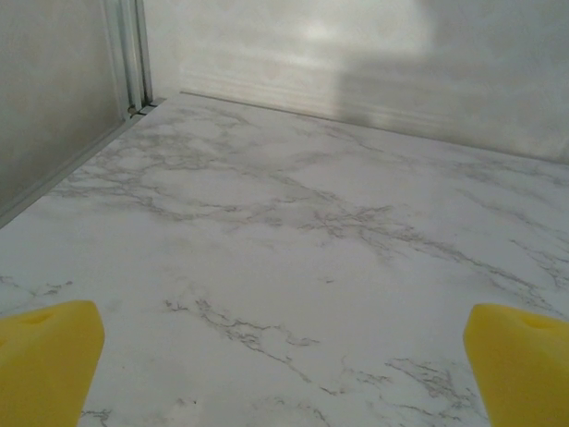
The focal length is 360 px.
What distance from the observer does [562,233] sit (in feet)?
1.107

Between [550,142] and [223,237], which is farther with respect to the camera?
[550,142]

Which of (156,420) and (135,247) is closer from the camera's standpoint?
(156,420)

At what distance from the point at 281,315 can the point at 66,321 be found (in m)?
0.162

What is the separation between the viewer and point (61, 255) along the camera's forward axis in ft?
0.814

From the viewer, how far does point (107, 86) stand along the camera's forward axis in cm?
46.1

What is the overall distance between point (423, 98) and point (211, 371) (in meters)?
0.399

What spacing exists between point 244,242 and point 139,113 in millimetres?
307

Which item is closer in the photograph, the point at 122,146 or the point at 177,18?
the point at 122,146

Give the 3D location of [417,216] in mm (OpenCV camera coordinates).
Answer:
(122, 3, 331)

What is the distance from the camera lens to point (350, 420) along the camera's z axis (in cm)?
18.6

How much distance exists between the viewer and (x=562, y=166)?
0.447 meters

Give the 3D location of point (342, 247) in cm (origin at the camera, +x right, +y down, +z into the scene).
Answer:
(4.6, 2.7, 28.8)

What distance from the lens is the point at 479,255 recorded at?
29.9 centimetres

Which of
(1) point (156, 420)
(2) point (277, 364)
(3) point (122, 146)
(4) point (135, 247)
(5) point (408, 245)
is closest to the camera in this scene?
(1) point (156, 420)

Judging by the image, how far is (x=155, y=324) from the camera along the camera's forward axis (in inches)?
8.47

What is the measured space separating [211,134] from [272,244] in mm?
188

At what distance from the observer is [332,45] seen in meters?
0.432

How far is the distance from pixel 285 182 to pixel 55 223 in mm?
196

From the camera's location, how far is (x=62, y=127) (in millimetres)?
394

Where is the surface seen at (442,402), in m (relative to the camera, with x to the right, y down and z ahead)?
(0.087, 0.104, 0.199)

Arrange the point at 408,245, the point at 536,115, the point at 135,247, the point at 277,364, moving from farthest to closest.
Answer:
the point at 536,115 > the point at 408,245 > the point at 135,247 > the point at 277,364

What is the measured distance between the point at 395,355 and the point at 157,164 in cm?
26.7
